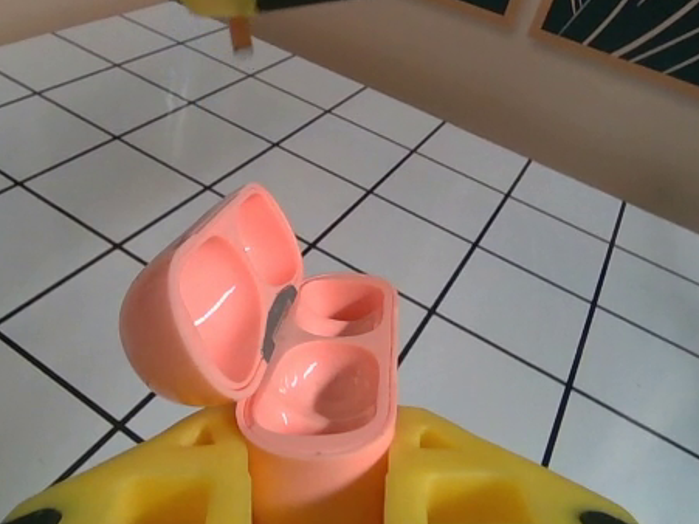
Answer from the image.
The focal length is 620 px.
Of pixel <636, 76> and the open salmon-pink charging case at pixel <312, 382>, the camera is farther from pixel <636, 76>.
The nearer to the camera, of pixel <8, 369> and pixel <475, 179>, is pixel <8, 369>.
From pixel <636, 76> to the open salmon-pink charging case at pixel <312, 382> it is 65.4 cm.
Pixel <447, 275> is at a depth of 47.6 cm.
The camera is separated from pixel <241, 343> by 8.9 cm.
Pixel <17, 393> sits 31.3 cm from the camera.
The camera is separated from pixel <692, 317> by 51.2 cm.
